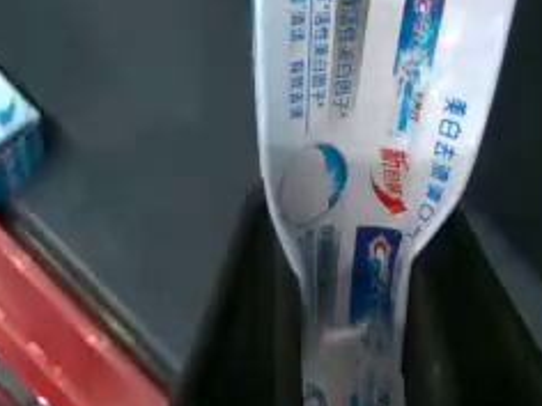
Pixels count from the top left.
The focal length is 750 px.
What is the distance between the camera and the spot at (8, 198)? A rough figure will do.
272 mm
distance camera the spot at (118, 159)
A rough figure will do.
288 mm
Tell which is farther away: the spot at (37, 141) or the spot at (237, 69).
The spot at (237, 69)
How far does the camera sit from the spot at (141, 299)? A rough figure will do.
272 mm
